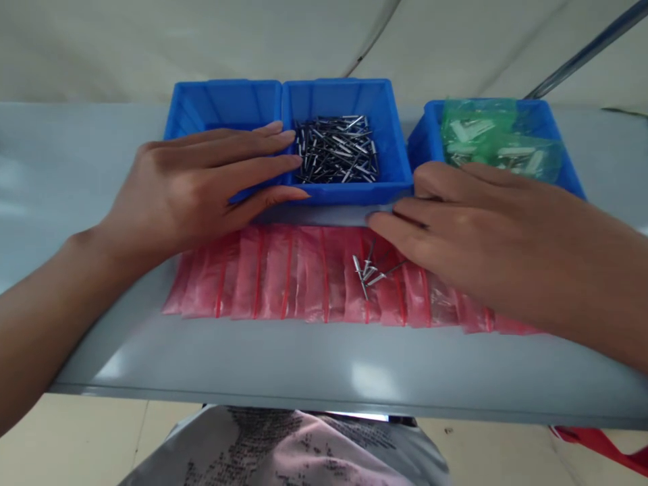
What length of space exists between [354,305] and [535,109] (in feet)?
0.874

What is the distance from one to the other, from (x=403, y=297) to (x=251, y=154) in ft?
0.571

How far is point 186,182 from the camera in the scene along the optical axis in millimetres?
94

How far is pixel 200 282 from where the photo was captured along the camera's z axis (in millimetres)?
158

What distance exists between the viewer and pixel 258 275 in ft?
0.548

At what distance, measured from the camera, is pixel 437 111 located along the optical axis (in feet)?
0.620

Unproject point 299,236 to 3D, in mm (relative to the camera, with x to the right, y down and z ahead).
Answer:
(-22, -7, 185)

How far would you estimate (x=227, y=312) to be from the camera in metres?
0.157

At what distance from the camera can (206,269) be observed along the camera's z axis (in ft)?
0.533

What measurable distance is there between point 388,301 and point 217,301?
132 millimetres

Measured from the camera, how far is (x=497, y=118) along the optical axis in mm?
191

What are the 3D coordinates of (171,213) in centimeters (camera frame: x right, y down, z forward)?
(-8.1, -2.1, 10.3)

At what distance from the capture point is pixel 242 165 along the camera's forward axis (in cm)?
11.4

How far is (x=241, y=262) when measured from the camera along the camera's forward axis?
6.60 inches

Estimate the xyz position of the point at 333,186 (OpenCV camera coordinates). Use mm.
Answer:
(6, -56, 160)

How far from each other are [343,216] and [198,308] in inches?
6.24
